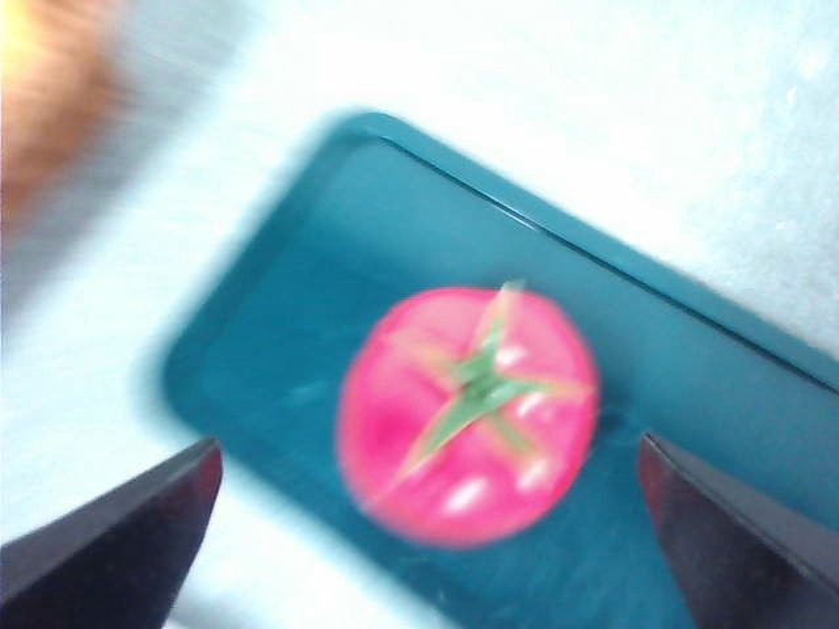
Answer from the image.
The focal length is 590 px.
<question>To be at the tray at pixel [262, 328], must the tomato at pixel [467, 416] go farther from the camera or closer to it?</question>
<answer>farther</answer>
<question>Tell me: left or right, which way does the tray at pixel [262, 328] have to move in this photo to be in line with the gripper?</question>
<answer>right</answer>
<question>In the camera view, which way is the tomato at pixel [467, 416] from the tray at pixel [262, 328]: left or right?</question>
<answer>right</answer>
